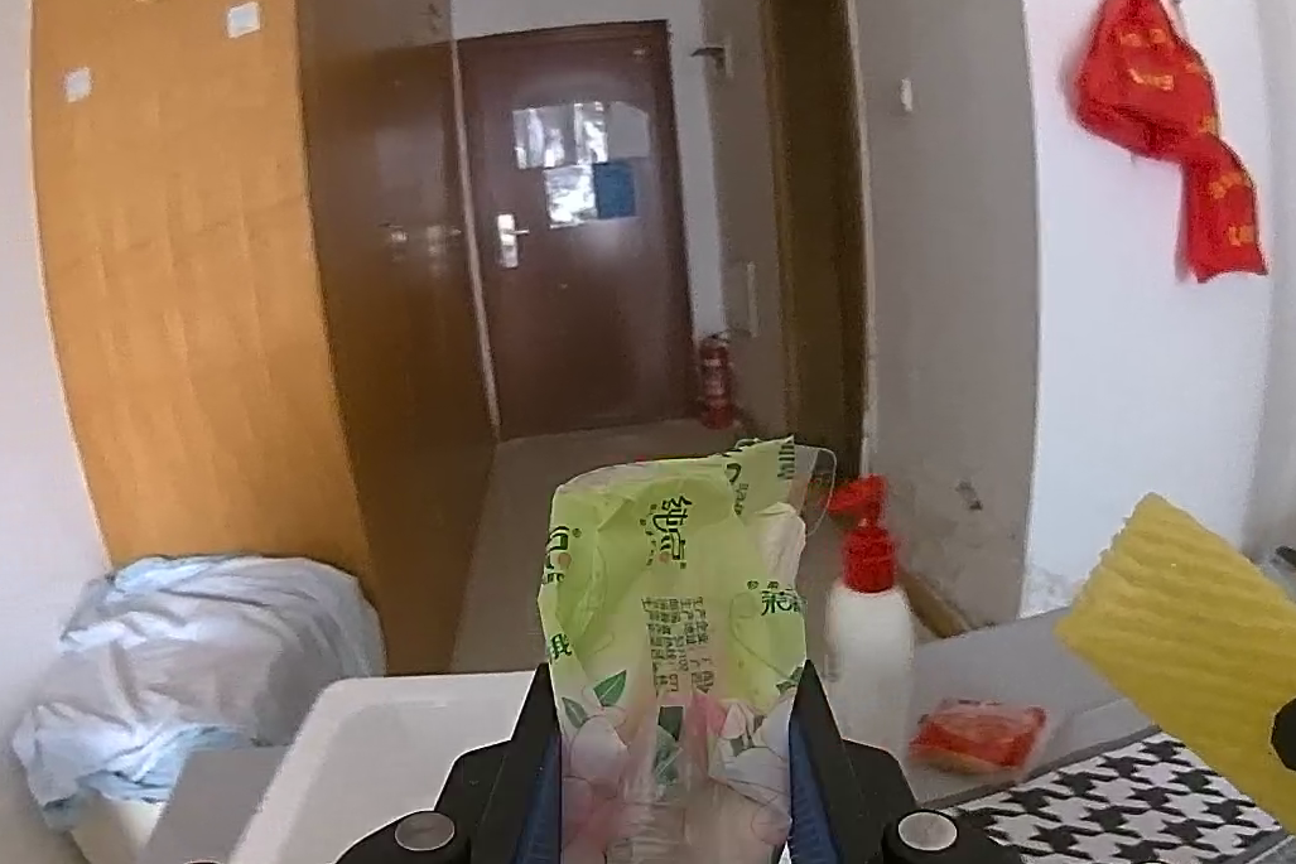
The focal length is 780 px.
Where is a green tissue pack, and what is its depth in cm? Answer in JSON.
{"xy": [673, 614], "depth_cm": 11.6}
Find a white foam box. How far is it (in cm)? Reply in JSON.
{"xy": [375, 727], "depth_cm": 27.7}
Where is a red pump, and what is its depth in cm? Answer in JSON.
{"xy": [871, 563], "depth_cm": 36.0}
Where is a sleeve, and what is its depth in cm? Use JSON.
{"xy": [1223, 638], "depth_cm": 14.4}
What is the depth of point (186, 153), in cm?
106.8
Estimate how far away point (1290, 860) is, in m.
0.293
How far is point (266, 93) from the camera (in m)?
1.066
